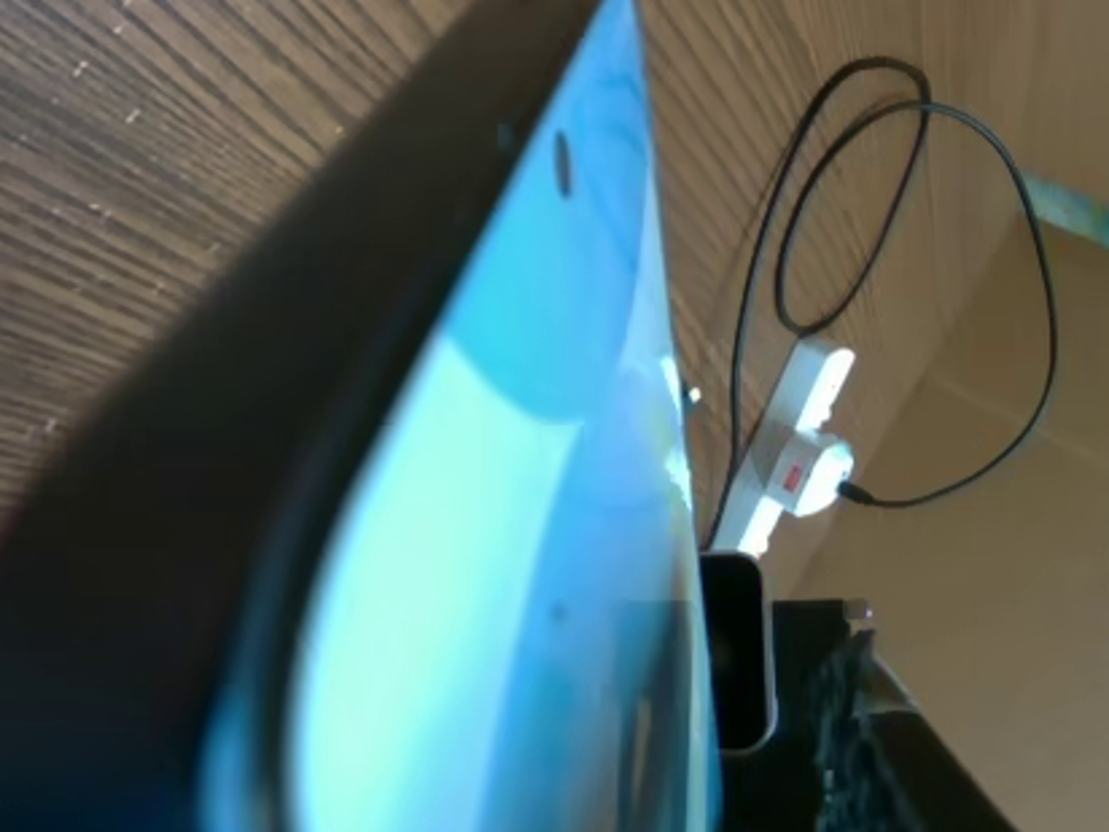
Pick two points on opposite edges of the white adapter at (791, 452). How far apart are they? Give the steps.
Physical size: about 6.7 cm
Opposite edges: (755, 436), (846, 478)
Apparent size = sqrt((846 - 755)^2 + (478 - 436)^2) = 100 px
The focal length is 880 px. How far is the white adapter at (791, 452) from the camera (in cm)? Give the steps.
Distance from the camera = focal length * physical size / apparent size = 880 * 6.7 / 100 = 59.0 cm
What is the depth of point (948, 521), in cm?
89.6
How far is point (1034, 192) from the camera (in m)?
0.925
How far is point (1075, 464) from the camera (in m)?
0.872
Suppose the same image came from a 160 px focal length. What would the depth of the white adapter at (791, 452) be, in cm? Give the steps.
Distance from the camera = focal length * physical size / apparent size = 160 * 6.7 / 100 = 10.7 cm
